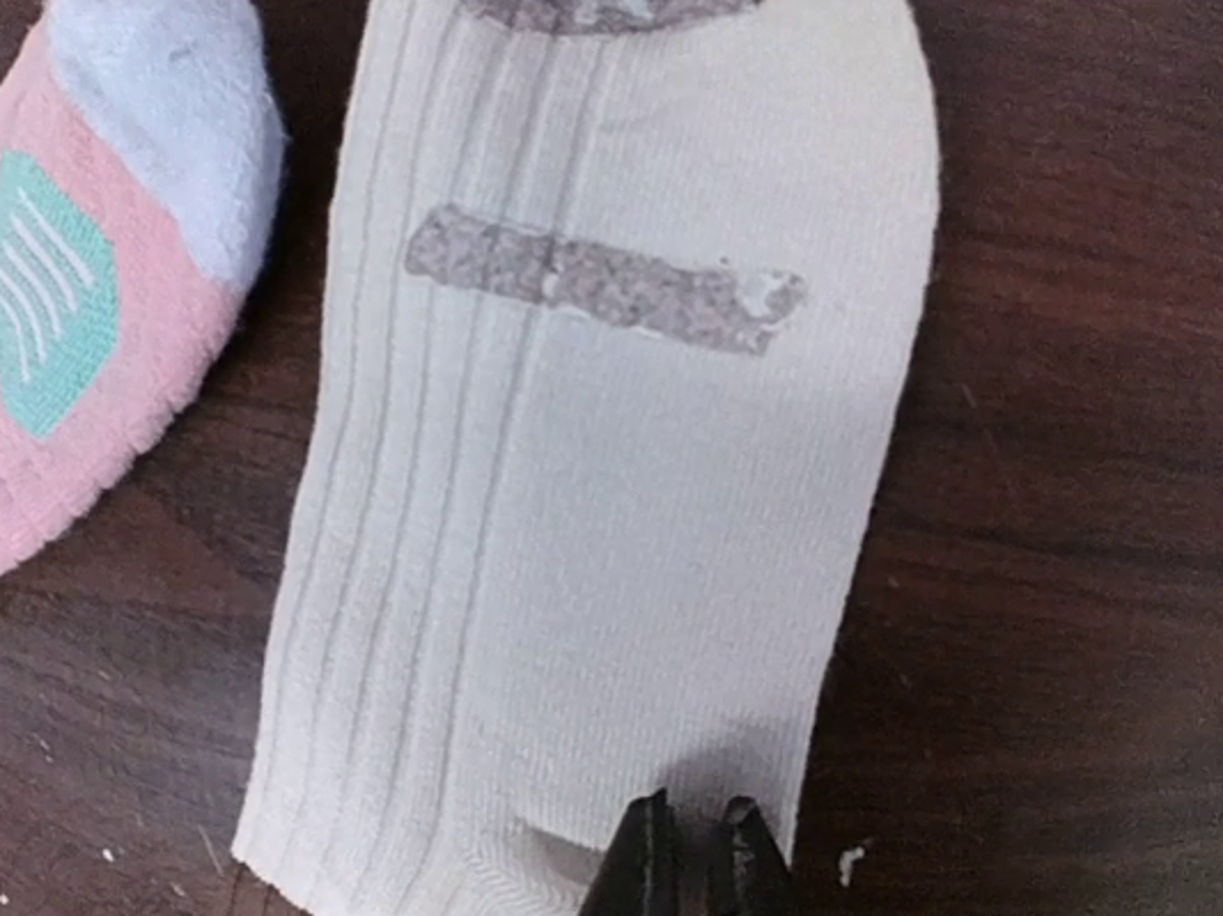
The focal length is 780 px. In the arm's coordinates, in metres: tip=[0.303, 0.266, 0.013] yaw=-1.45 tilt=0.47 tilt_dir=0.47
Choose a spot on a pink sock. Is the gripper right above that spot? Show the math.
Pink sock: pixel (104, 210)
Where the gripper would land: (691, 830)
Offset right in the picture ~ -0.086 m
Offset up in the picture ~ 0.087 m
Picture right, in the arm's axes = (cos(yaw), sin(yaw)) = (cos(-1.45), sin(-1.45)) = (0.121, -0.993)
Picture up, in the arm's axes = (-sin(yaw), cos(yaw)) = (0.993, 0.121)
Move = offset right * picture right + offset up * picture up = -0.086 * (0.121, -0.993) + 0.087 * (0.993, 0.121) = (0.076, 0.096) m
Target = tip + move = (0.303, 0.266) + (0.076, 0.096) = (0.379, 0.362) m
Distance to move = sqrt(0.076**2 + 0.096**2) = 0.122 m
Lined up (within 0.02 m)? 0.122 >= 0.02, so no
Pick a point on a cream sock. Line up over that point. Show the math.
Cream sock: pixel (634, 212)
Where the gripper would land: (691, 830)
Offset right in the picture ~ -0.005 m
Offset up in the picture ~ 0.080 m
Picture right, in the arm's axes = (cos(yaw), sin(yaw)) = (cos(-1.45), sin(-1.45)) = (0.121, -0.993)
Picture up, in the arm's axes = (-sin(yaw), cos(yaw)) = (0.993, 0.121)
Move = offset right * picture right + offset up * picture up = -0.005 * (0.121, -0.993) + 0.080 * (0.993, 0.121) = (0.079, 0.015) m
Target = tip + move = (0.303, 0.266) + (0.079, 0.015) = (0.382, 0.281) m
Distance to move = sqrt(0.079**2 + 0.015**2) = 0.080 m
Lined up before moving (within 0.02 m)? 0.080 >= 0.02, so no
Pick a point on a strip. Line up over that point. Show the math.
Strip: pixel (710, 308)
Where the gripper would land: (691, 830)
Offset right in the picture ~ 0.003 m
Offset up in the picture ~ 0.068 m
Picture right, in the arm's axes = (cos(yaw), sin(yaw)) = (cos(-1.45), sin(-1.45)) = (0.121, -0.993)
Picture up, in the arm's axes = (-sin(yaw), cos(yaw)) = (0.993, 0.121)
Move = offset right * picture right + offset up * picture up = 0.003 * (0.121, -0.993) + 0.068 * (0.993, 0.121) = (0.068, 0.005) m
Target = tip + move = (0.303, 0.266) + (0.068, 0.005) = (0.371, 0.271) m
Distance to move = sqrt(0.068**2 + 0.005**2) = 0.068 m
Lined up before moving (within 0.02 m)? 0.068 >= 0.02, so no
